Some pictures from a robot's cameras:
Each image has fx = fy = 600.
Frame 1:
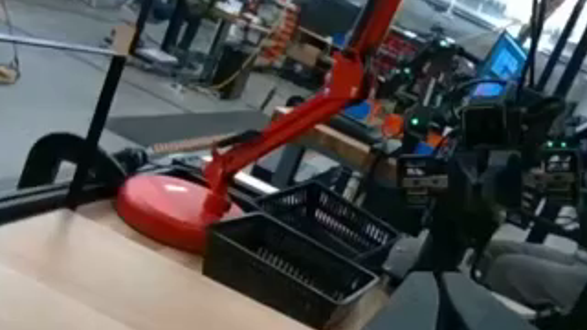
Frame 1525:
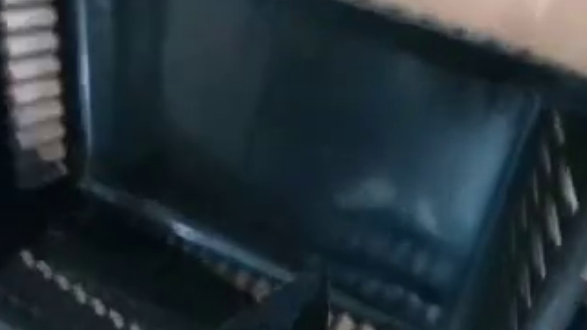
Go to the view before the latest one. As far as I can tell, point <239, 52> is 576 cm from the camera.
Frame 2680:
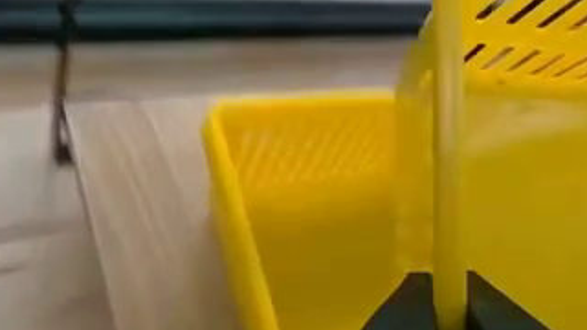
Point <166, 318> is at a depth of 24 cm.
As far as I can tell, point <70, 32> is 32 cm from the camera.
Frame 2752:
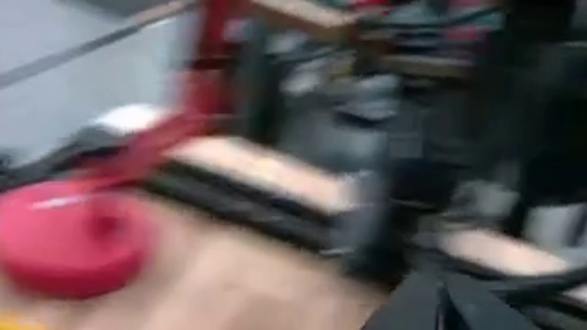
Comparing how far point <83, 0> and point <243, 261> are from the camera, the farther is point <83, 0>.
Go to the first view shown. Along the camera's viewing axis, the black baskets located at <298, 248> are 69 cm out.
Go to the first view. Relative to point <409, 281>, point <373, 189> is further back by 181 cm.
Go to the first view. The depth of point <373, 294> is 71 cm.
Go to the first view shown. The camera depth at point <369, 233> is 88 cm.
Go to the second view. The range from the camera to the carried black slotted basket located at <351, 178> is 17 cm.
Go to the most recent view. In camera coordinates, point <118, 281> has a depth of 55 cm.
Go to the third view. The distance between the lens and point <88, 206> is 25 cm.
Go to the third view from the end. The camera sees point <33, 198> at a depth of 22 cm.
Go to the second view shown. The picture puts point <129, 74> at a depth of 19 cm.
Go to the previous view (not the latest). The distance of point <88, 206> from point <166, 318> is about 5 cm.
